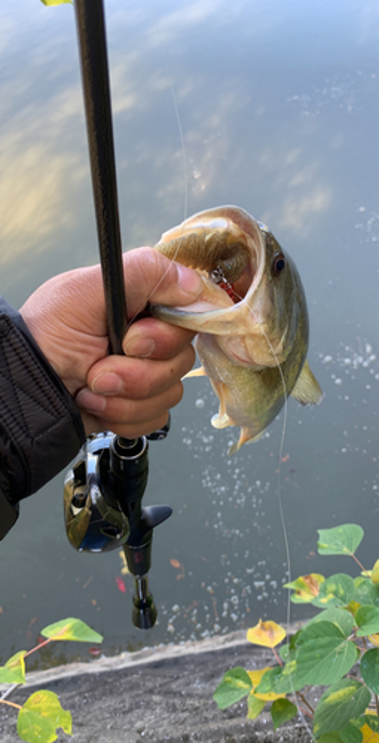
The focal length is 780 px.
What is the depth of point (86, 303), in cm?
41.7
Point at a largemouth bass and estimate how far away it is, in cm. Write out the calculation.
Location: (244, 317)
Opposite edges: (214, 210), (271, 421)
Span in pixels = √((271 − 214)² + (421 − 210)²) = 219 px
Physical span ≈ 12.0 cm
Distance from the camera = focal length × physical span ÷ span in pixels = 780 × 12.0 ÷ 219 = 42.7 cm
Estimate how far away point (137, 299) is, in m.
0.413
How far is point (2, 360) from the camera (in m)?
0.386
